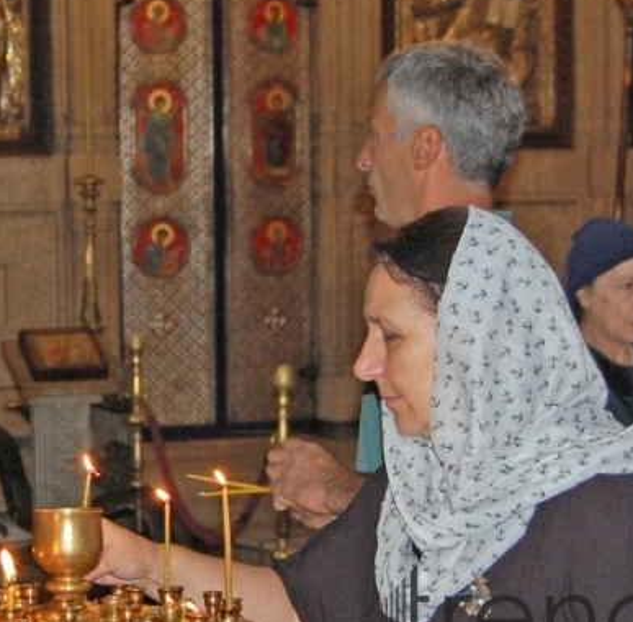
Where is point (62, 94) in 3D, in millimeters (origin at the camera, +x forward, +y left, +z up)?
(22789, 1517, 1296)

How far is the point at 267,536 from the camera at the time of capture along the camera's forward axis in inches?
679

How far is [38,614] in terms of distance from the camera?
4.52 m

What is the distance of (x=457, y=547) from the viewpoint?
15.1 feet

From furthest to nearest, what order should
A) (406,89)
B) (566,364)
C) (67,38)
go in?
(67,38), (406,89), (566,364)

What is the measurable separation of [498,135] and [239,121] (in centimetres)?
1723

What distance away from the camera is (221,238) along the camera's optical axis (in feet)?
78.3

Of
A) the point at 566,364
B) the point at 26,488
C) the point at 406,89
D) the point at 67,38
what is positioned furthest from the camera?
the point at 67,38

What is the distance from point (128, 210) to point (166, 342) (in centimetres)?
86

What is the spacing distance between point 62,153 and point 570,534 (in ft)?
60.8

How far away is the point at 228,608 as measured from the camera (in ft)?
15.2

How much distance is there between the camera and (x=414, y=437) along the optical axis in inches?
187

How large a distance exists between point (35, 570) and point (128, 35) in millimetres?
8402

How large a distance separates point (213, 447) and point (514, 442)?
1835 centimetres

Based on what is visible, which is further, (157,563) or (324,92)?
(324,92)

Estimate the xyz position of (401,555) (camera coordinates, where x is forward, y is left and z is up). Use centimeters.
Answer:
(483, -11, -31)

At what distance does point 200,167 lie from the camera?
23688 mm

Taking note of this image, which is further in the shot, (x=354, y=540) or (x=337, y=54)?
(x=337, y=54)

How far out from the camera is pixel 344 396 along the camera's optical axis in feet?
77.4

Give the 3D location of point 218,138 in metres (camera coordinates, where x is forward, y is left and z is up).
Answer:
(23.76, 0.61, 1.08)

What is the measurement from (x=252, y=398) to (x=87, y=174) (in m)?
3.02

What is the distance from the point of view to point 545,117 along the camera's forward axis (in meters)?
24.6

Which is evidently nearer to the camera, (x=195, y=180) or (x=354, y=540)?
(x=354, y=540)
